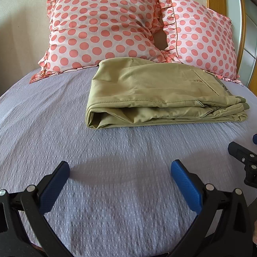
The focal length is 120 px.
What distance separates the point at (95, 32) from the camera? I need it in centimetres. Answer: That's 28.6 centimetres.
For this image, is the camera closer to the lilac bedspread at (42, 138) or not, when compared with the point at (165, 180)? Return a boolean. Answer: False
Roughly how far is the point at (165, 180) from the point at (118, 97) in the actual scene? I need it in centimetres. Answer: Estimated: 10.4 centimetres.
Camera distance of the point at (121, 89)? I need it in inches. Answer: Looks like 7.4 inches.
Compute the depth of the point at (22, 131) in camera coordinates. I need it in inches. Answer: Around 5.4 inches.
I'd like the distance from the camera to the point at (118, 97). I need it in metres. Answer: I'd say 0.138 metres.
